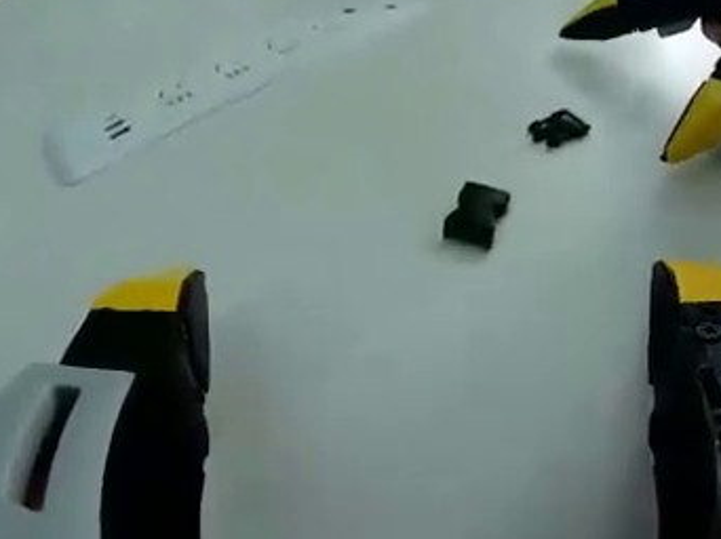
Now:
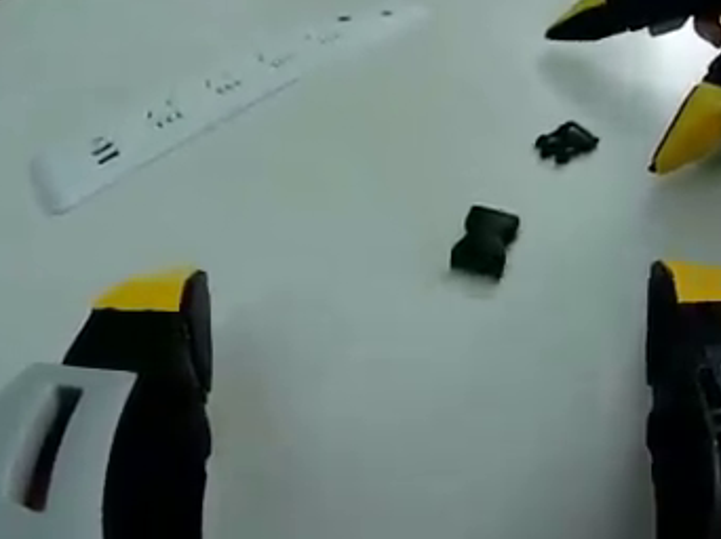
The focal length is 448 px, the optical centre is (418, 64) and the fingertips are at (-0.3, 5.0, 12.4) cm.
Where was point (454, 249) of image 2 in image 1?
[446, 221]
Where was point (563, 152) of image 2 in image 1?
[555, 137]
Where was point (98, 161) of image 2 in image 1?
[109, 136]
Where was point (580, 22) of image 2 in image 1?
[592, 22]
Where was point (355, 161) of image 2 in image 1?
[356, 141]
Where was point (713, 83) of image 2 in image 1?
[720, 79]
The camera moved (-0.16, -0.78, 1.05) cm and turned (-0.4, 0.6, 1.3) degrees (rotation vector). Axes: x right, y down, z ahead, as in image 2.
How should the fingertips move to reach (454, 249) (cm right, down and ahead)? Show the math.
Same point in image 1: (446, 221)
Lens distortion: too large to triangulate
Depth by eye ≈ 14.5 cm
Right of the camera ≈ 1.2 cm
Down from the camera ≈ 6.4 cm
Offset = (right, down, depth) - fingertips = (1.2, 6.4, 14.5) - (-0.3, 5.0, 12.4) = (1.5, 1.4, 2.1) cm
Between the fingers? no
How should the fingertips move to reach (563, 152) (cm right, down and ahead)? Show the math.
Same point in image 1: (555, 137)
Lens distortion: small
Without the rotation = (555, 137) rotated by (0.4, -0.6, -1.3) degrees = (551, 131)
Parallax in y = 131 - 152 = -21 px
Pixels from centre = 131 - 64 = 67 px
Depth = (focal length × move down - pixels from centre × move ahead) / parallax = (448 × (-0.78) - 67 × 1.05) / (-21) = (-349.44 - 70.35) / (-21) = -419.79 / (-21) = 20.0 cm
Right of the camera ≈ 6.8 cm
Down from the camera ≈ 4.1 cm
Offset = (right, down, depth) - fingertips = (6.8, 4.1, 20.0) - (-0.3, 5.0, 12.4) = (7.1, -0.9, 7.6) cm
Between the fingers? no
